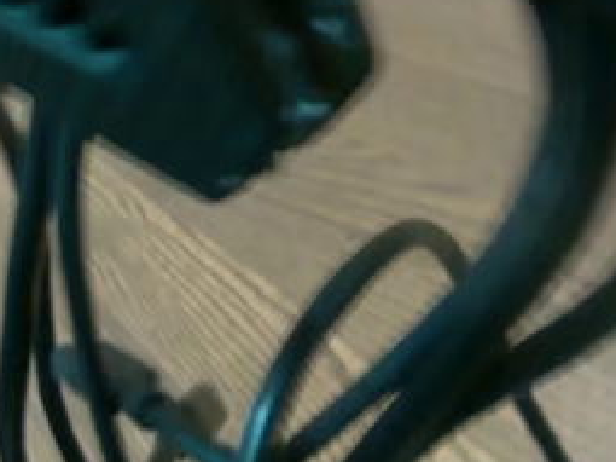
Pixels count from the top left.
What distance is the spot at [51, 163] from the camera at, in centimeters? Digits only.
9.3
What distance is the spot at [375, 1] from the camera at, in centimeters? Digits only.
66.7
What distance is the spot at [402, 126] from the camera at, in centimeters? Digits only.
51.1
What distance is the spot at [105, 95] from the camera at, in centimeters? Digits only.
6.8
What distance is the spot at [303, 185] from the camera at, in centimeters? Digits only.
48.5
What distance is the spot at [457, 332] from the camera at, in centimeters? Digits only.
6.3
